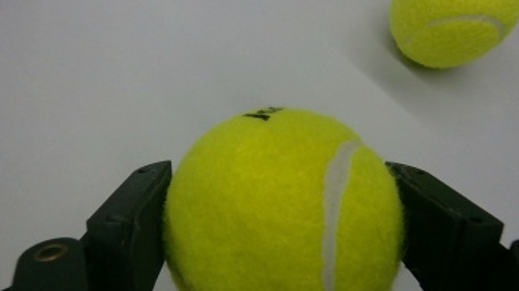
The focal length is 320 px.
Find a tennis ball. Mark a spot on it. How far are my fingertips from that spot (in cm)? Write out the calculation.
Where the fingertips would meet: pixel (275, 188), depth ≈ 11.2 cm
Tennis ball: pixel (282, 227), depth ≈ 6.4 cm
Ahead = object depth − fingertip depth = 6.4 − 11.2 = -4.8 cm
Right of the fingertips ≈ -0.2 cm
Down from the fingertips ≈ 0.4 cm
Distance = √(ahead² + right² + down²) = √((-4.8)² + (-0.2)² + 0.4²) = 4.8 cm
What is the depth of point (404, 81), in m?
0.208
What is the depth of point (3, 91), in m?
0.189
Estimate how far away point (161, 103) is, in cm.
19.2
